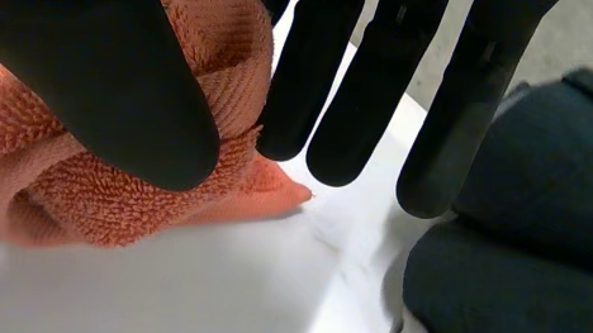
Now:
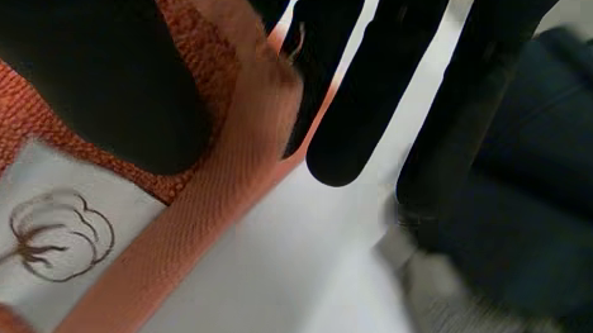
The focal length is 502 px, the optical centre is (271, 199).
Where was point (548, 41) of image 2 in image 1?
[573, 84]
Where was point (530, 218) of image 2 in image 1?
out of view
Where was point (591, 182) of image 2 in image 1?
out of view
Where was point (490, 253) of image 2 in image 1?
out of view
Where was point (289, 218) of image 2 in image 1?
[279, 329]
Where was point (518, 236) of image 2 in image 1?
[587, 327]
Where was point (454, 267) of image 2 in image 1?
out of view
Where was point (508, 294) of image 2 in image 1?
out of view
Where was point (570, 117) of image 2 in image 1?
out of view
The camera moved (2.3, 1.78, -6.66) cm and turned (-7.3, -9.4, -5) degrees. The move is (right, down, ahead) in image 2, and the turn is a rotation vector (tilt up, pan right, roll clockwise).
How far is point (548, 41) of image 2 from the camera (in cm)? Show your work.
Match in image 1: (573, 84)
Lens distortion: small
Without the rotation = (573, 84) rotated by (7.3, 9.4, 5) degrees = (728, 30)
Parallax in x = 728 − 548 = 180 px
Pixels from centre = 728 − 271 = 457 px
Depth = (focal length × move right − pixels from centre × move ahead) / parallax = (502 × 2.3 − 457 × (-6.66)) / 180 = (1154.6 − (-3043.62)) / 180 = 4198.22 / 180 = 23.3 cm
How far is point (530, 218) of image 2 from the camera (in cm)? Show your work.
Match in image 1: out of view, so can't triangulate
Estimated depth ≈ 22.8 cm
